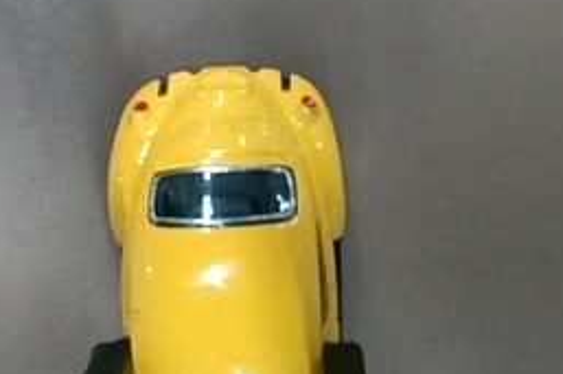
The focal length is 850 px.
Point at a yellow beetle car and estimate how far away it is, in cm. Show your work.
Location: (224, 158)
Edge pixels: (126, 325), (338, 313)
Size in pixels = sqrt((338 - 126)^2 + (325 - 313)^2) = 212 px
Actual size ≈ 4.1 cm
Distance from the camera = focal length * actual size / size in pixels = 850 * 4.1 / 212 = 16.4 cm
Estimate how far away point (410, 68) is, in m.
0.18
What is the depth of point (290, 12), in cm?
18.1
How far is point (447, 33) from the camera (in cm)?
18.5
